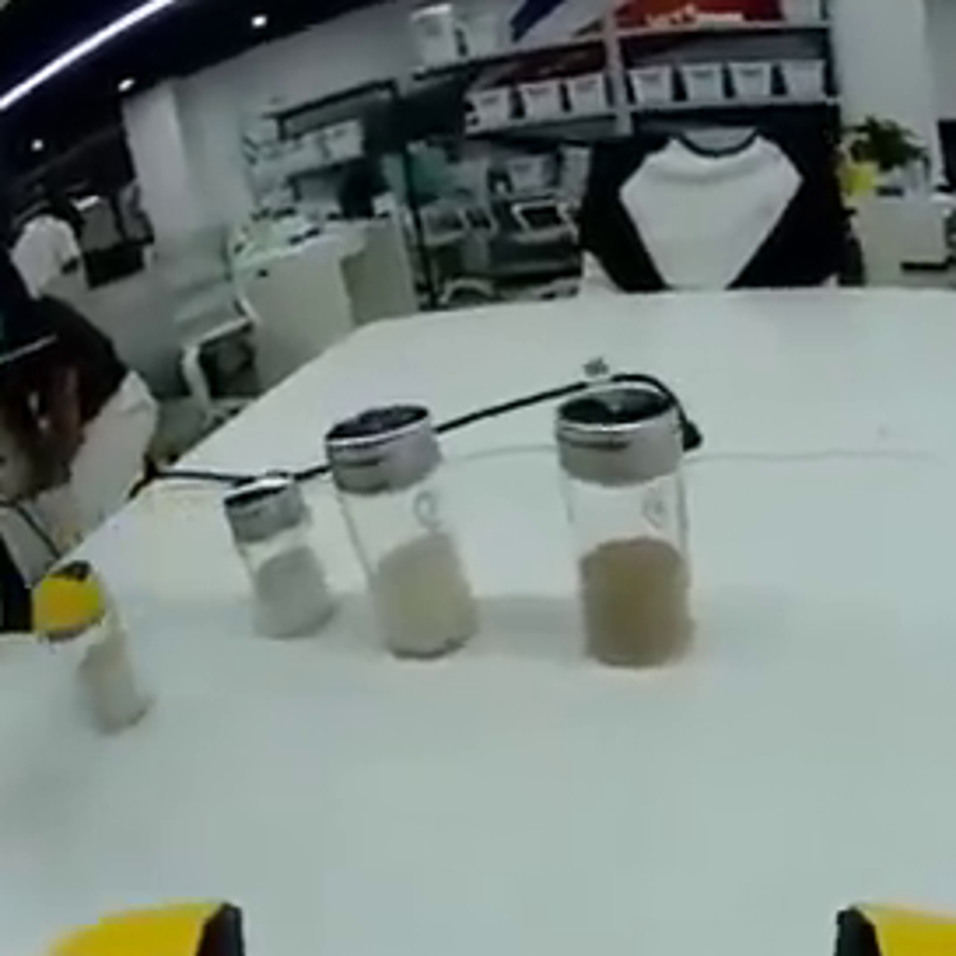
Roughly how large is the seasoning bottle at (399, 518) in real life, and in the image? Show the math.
Real size ≈ 13.0 cm
Edges: (372, 409), (433, 654)
Apparent size = √((433 - 372)² + (654 - 409)²) = 252 px
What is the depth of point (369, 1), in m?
3.963
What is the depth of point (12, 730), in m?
0.383
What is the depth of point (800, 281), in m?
1.017
